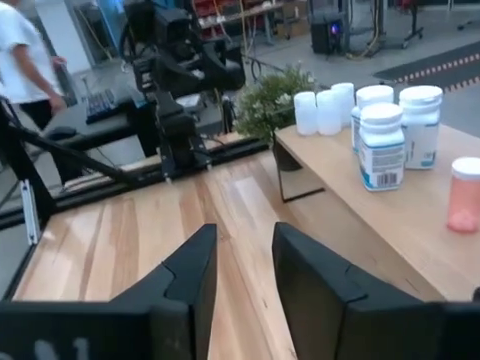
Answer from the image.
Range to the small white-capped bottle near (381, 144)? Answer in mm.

The camera is 327 millimetres from the small white-capped bottle near (381, 144).

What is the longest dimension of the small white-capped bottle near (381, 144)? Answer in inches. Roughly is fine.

Maybe 4 inches.

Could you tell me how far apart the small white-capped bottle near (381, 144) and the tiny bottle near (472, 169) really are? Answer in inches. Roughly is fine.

3 inches

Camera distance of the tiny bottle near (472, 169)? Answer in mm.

It's 256 millimetres away.

